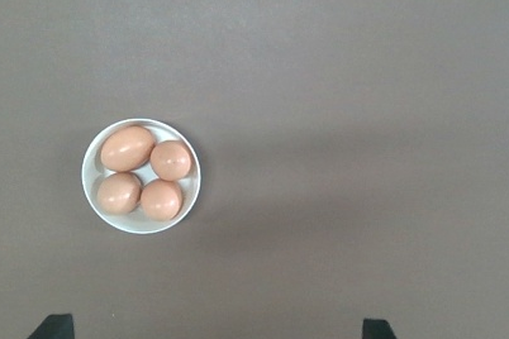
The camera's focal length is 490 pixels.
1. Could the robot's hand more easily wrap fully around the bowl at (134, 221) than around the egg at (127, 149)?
no
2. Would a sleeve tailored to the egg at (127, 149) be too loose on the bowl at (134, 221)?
no
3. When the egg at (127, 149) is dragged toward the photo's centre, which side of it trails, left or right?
left
